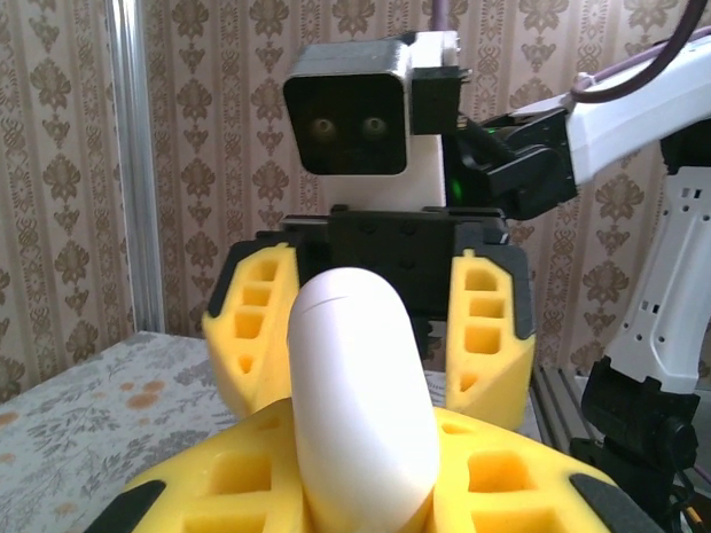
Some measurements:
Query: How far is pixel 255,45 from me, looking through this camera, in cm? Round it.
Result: approx. 74 centimetres
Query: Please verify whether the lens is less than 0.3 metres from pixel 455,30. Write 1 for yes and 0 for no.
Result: 0
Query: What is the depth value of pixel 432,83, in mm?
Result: approx. 147 millimetres
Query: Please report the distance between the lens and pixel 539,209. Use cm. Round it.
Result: approx. 27 centimetres
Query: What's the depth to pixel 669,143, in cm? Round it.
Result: approx. 39 centimetres
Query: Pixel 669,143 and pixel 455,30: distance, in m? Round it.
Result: approx. 0.40 metres
